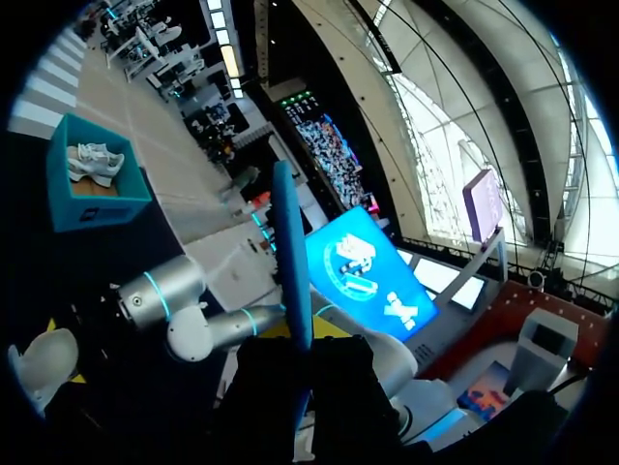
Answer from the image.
Checking: how far is the spot at pixel (353, 139) from the spot at pixel (450, 162) in metres? Round it.
=> 3.6 m
Find the distance between the spot at pixel (353, 139) and the camera. Measure in metres. Round it.
=> 6.7 m
distance from camera to the spot at pixel (450, 162) in metres? Round it.
=> 4.4 m
What's the depth of the spot at pixel (191, 191) in this frame in metres? Round it.
=> 3.5 m
